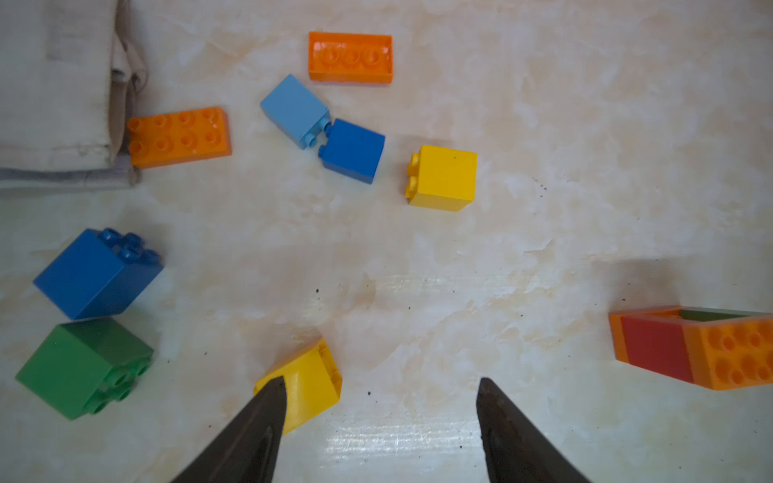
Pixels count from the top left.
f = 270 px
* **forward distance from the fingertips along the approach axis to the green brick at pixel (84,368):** 4.0 cm.
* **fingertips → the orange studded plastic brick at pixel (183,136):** 20.2 cm.
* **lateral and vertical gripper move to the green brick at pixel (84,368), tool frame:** 16.4 cm to the left, 4.0 cm down.
